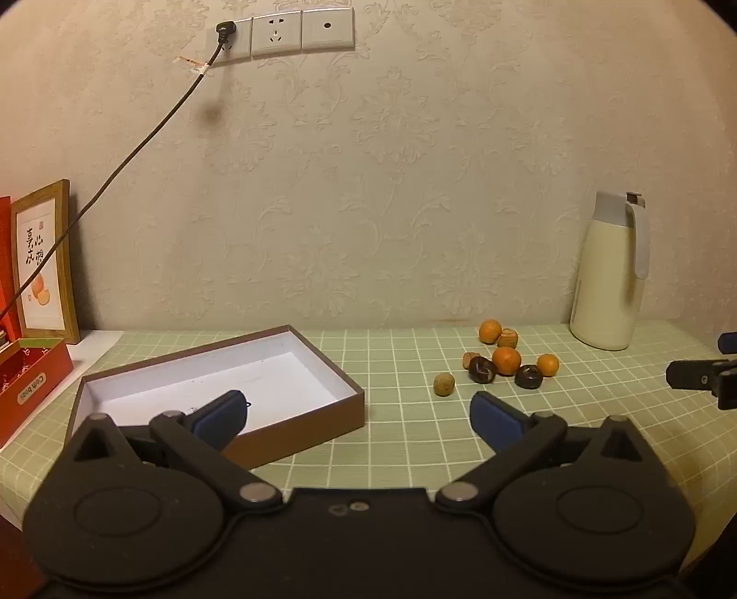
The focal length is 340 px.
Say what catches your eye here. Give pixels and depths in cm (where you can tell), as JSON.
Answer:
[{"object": "black cable", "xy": [138, 147]}, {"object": "cream thermos jug", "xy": [610, 271], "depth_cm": 44.0}]

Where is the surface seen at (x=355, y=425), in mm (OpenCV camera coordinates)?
(-6, 121, 352)

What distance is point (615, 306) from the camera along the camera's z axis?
17.57 inches

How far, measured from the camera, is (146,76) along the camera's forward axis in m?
0.434

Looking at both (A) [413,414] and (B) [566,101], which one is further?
(B) [566,101]

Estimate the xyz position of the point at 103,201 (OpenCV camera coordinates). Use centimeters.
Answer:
(-51.6, -22.3, 51.9)

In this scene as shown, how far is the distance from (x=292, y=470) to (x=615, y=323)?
0.527 metres

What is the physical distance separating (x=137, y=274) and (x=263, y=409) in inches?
16.67

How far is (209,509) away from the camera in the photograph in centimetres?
5.2

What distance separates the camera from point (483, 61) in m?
0.441

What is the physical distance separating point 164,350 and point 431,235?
1.621 feet

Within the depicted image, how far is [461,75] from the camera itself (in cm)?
45.4

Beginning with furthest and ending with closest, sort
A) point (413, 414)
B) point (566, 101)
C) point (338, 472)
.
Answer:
point (566, 101)
point (413, 414)
point (338, 472)

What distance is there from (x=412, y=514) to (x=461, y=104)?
1.922ft

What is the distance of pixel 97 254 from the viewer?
556mm

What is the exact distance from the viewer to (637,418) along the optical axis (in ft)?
1.032

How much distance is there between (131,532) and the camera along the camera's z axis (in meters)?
0.040

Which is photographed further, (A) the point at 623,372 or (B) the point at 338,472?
(A) the point at 623,372
